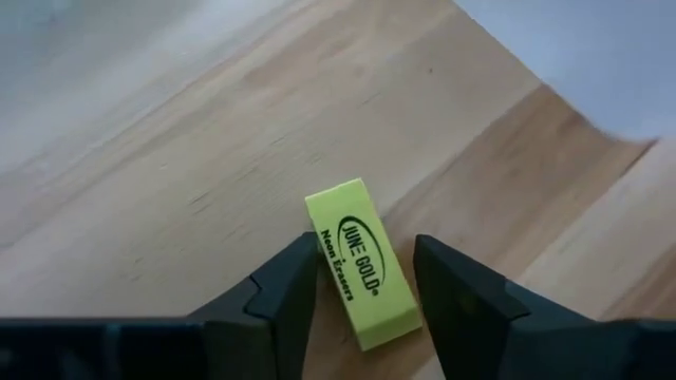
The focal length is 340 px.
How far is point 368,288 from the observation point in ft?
0.325

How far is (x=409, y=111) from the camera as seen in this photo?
4.66 inches

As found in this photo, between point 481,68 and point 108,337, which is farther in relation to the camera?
point 481,68

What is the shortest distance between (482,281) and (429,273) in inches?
0.72

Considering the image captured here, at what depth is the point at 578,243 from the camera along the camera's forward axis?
111mm

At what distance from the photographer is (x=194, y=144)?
113 mm

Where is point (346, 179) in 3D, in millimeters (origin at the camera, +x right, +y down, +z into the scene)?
(2, -4, 113)

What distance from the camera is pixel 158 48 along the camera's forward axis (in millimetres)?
119

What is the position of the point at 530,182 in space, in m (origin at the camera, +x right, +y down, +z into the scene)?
(0.064, -0.004, 0.115)

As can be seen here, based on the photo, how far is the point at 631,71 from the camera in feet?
0.406

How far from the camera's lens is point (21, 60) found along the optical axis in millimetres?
116

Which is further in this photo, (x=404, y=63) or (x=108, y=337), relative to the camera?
(x=404, y=63)

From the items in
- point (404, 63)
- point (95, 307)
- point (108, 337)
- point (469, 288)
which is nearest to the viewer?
point (108, 337)

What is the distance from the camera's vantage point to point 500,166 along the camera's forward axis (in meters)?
0.116

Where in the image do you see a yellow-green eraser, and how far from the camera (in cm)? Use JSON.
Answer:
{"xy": [359, 262], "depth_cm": 10.0}

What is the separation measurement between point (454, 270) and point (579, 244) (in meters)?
0.062

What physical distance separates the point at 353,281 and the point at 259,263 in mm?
30

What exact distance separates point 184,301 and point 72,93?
8.0 cm
